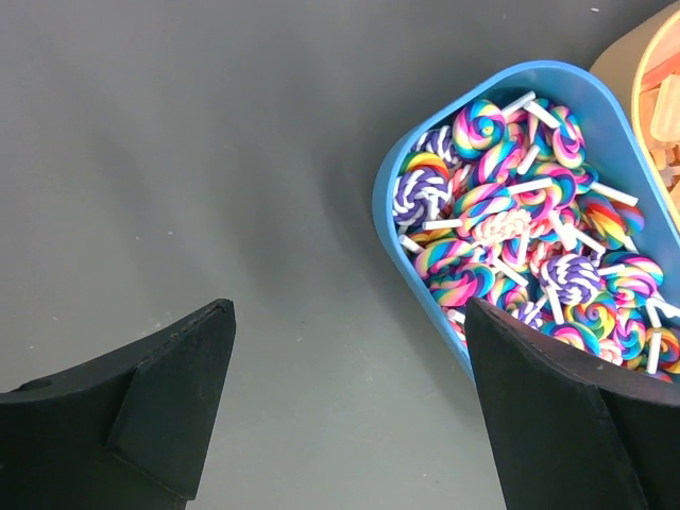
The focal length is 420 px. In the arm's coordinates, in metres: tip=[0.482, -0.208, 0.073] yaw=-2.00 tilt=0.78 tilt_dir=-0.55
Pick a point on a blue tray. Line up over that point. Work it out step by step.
Blue tray: at (612, 149)
Spot straight below the gripper: (337, 285)
Error right in the picture: about 0.109 m
Error up in the picture: about 0.058 m
Picture right, in the arm's axes = (cos(yaw), sin(yaw)) = (cos(-2.00), sin(-2.00)) = (-0.416, -0.909)
Picture up, in the arm's axes = (-sin(yaw), cos(yaw)) = (0.909, -0.416)
Move = error right * picture right + error up * picture up = 0.109 * (-0.416, -0.909) + 0.058 * (0.909, -0.416) = (0.007, -0.123) m
New position = tip + move = (0.482, -0.208) + (0.007, -0.123) = (0.489, -0.331) m
Length of the move = sqrt(0.007^2 + (-0.123)^2) = 0.123 m
Lined up before the move (within 0.02 m)? 0.123 >= 0.02, so no
